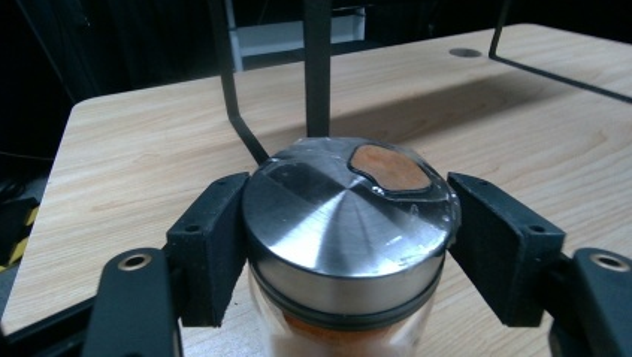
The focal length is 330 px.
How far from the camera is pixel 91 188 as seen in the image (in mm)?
206

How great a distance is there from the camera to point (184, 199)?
19.9 cm

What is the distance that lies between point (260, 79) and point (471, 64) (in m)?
0.25

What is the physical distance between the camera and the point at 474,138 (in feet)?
0.81

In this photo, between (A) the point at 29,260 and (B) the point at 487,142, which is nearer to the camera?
(A) the point at 29,260

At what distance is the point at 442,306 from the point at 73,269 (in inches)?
6.85

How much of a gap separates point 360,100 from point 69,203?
0.790 ft

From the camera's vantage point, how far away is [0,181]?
3.027 feet

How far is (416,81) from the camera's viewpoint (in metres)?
0.34

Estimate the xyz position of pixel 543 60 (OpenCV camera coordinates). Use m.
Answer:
(0.270, -0.140, 0.383)

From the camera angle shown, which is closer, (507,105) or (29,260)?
(29,260)

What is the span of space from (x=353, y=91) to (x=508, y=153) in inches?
6.13

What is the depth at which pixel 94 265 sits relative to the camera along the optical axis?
0.519 feet

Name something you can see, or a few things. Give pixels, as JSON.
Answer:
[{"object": "shiny metal lid", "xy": [342, 215]}]

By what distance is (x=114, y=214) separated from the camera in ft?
0.61

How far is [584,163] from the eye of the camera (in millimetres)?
214

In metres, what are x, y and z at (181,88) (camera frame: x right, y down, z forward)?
(-0.146, -0.098, 0.352)

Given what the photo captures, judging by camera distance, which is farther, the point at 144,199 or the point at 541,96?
the point at 541,96
